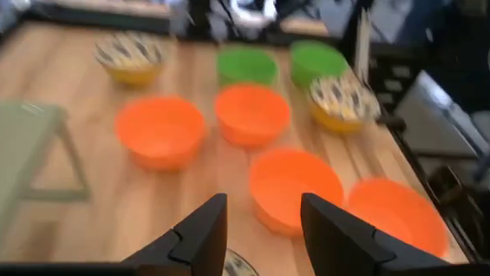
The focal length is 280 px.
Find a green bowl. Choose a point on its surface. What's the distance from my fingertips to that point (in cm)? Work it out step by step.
Where the fingertips would meet: at (266, 208), depth ≈ 11.0 cm
Green bowl: at (245, 64), depth ≈ 56.3 cm
Forward = object depth - fingertip depth = 56.3 - 11.0 = 45.3 cm
Right of the fingertips ≈ -0.1 cm
Down from the fingertips ≈ -20.8 cm
Distance = √(forward² + right² + down²) = √(45.3² + (-0.1)² + (-20.8)²) = 49.8 cm
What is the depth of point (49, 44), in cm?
55.2
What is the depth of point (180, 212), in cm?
34.6
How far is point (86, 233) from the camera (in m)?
0.31
